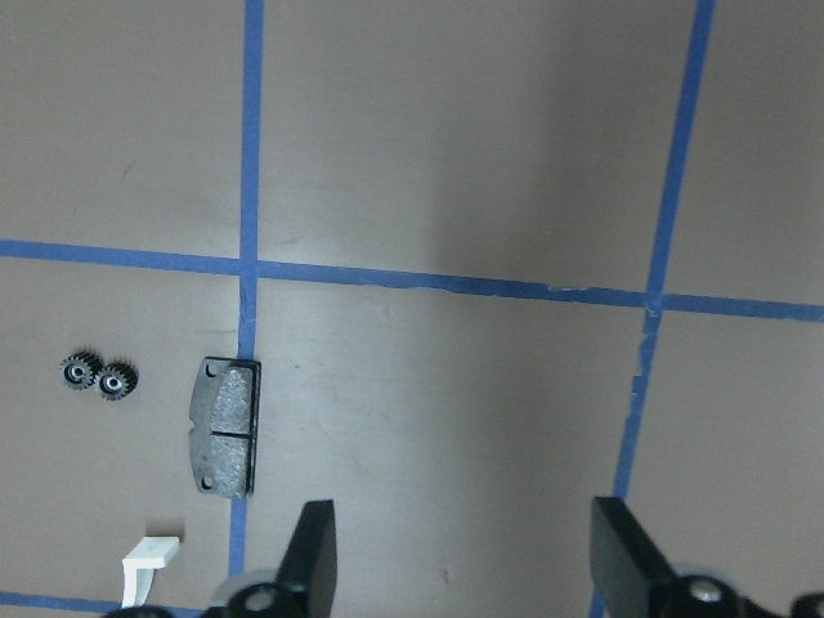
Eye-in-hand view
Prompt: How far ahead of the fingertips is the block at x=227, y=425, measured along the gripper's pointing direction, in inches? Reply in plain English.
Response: Projected onto the approach axis, the distance from the fingertips to the block at x=227, y=425 comes to 7.9 in.

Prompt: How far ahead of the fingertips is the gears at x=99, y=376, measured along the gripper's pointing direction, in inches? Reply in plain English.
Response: Projected onto the approach axis, the distance from the fingertips to the gears at x=99, y=376 comes to 7.7 in.

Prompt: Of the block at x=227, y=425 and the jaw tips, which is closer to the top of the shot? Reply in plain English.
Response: The block at x=227, y=425 is nearer the top of the shot than the jaw tips.

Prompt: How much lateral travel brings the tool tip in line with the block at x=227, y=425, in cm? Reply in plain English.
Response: The side-to-side move that centers the gripper on the block at x=227, y=425 is 12.9 cm to the left.

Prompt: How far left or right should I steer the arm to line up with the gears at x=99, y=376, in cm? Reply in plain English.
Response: The off-center distance of the gears at x=99, y=376 from the gripper centerline is 20.3 cm to the left.

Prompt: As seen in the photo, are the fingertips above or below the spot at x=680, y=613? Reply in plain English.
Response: The fingertips appear above the spot at x=680, y=613 in the photo.

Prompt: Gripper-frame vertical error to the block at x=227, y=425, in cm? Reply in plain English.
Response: The up/down offset of the block at x=227, y=425 from the tool axis, in the gripper's frame, is 3.5 cm down.

